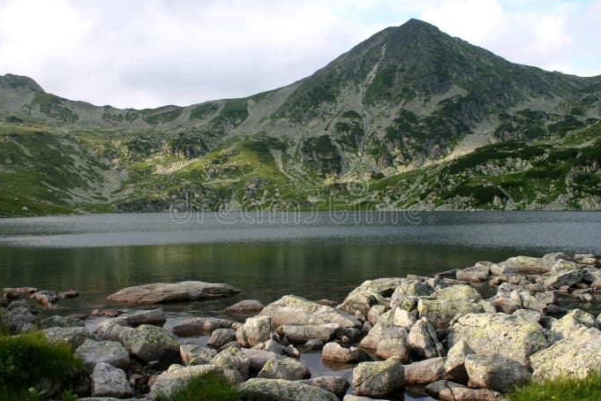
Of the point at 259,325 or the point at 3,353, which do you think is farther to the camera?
the point at 259,325

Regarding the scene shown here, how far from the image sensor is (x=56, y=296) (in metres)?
36.8

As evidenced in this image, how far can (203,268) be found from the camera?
54789 mm

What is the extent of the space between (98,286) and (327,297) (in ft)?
79.6

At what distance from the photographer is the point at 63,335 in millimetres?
18359

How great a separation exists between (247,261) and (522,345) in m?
47.1

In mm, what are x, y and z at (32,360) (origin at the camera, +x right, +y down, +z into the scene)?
(-8051, 4822, 12459)

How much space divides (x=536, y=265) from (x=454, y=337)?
33696 mm

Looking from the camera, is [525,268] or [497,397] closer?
[497,397]

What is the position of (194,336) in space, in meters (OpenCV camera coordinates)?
(-6.49, 8.33, 25.38)

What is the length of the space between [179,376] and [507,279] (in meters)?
36.3

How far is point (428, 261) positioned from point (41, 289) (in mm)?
47765

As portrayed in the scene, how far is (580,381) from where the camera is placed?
36.6 feet

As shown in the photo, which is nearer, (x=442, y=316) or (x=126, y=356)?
(x=126, y=356)

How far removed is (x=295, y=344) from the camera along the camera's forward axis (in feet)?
75.4

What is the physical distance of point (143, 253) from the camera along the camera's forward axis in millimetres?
71807

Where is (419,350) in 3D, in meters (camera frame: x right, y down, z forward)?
(5.75, 7.23, 19.90)

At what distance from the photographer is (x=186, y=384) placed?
11824 millimetres

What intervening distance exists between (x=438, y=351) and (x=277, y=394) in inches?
402

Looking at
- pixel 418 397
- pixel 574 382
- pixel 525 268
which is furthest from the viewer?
pixel 525 268

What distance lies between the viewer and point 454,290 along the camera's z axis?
28.3 metres

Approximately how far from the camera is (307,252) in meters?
71.3

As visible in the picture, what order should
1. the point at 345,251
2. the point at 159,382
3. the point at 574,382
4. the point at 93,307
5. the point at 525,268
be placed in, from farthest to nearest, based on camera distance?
the point at 345,251 > the point at 525,268 > the point at 93,307 > the point at 159,382 > the point at 574,382
